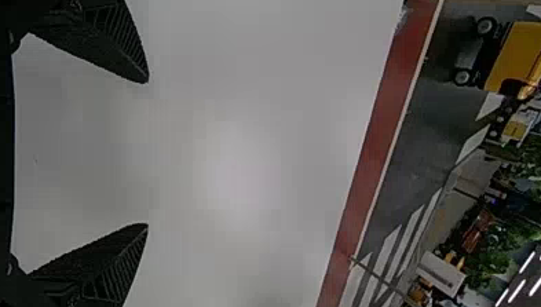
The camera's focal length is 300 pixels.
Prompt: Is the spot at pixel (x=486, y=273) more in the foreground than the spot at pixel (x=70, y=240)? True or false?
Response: false

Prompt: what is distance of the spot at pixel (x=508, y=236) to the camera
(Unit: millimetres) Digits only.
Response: 8741

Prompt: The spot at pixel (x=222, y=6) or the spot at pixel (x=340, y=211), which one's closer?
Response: spot at pixel (x=222, y=6)

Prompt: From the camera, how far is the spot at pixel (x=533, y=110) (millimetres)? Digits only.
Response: 7326

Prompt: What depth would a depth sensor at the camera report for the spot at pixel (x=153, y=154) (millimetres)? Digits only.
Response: 252

